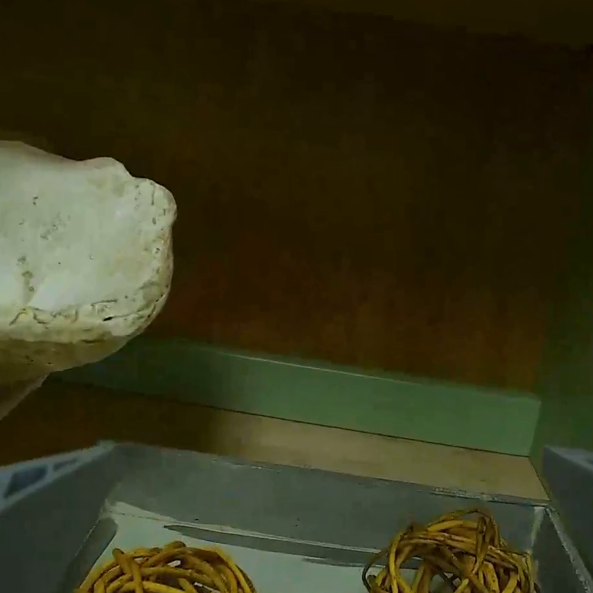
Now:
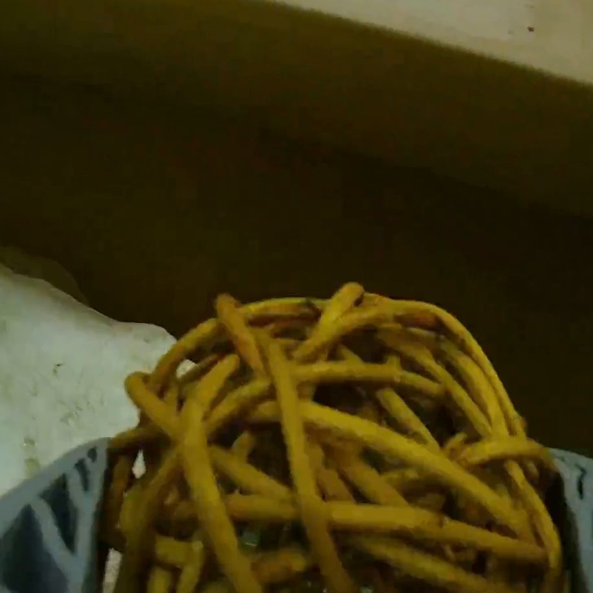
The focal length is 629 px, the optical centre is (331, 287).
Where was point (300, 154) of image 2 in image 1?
[233, 13]
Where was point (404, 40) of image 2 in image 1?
out of view
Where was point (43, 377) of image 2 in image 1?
[25, 210]
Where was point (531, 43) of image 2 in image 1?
out of view
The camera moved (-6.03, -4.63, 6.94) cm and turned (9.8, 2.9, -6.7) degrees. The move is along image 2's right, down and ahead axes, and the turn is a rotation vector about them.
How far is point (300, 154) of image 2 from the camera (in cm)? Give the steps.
Same point in image 1: (233, 13)
Lens distortion: too large to triangulate
Depth by eye ≈ 44.6 cm
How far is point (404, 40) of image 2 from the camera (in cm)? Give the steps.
Same point in image 1: out of view, so can't triangulate
Depth by eye ≈ 17.6 cm
